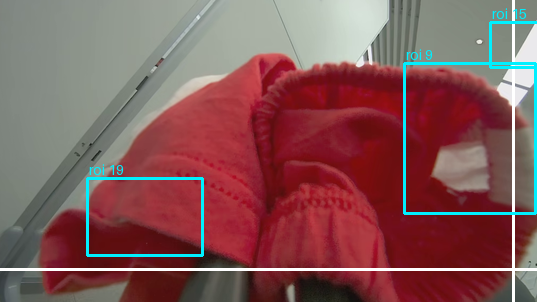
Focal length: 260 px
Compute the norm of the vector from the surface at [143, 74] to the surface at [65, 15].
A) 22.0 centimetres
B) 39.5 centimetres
A
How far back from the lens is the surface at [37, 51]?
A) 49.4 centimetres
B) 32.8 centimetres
A
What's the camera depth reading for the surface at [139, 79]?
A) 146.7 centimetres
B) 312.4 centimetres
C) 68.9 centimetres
C
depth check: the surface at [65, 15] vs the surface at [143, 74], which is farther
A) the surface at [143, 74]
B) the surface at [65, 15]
A
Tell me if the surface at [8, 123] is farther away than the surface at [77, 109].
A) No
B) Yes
A
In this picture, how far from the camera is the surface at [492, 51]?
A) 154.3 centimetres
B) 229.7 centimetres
B
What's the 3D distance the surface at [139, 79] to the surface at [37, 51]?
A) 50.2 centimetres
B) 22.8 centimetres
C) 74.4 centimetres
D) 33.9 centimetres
B
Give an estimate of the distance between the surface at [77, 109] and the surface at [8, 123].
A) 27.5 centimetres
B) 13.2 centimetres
B
